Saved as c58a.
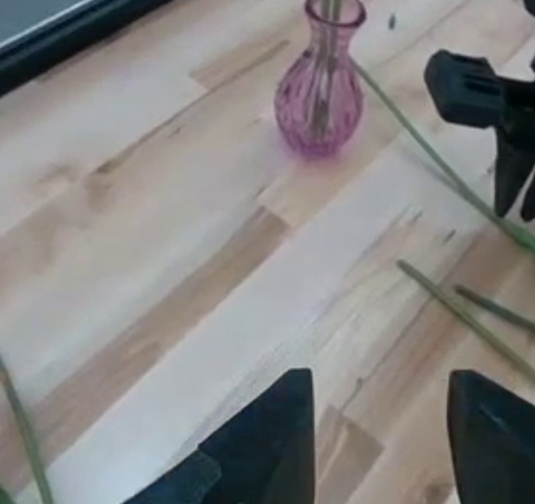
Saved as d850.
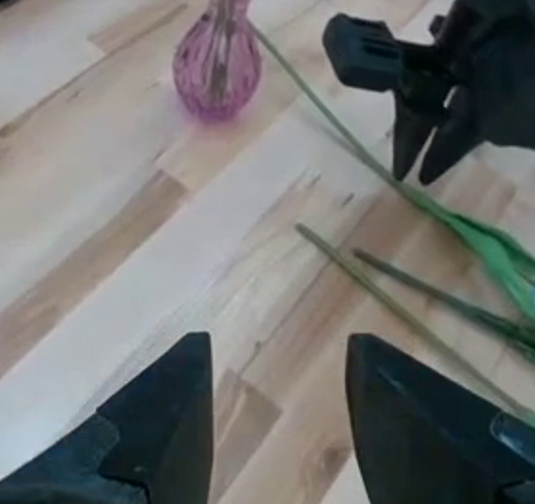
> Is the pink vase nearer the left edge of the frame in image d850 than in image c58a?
yes
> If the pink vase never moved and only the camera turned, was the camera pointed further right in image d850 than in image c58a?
yes
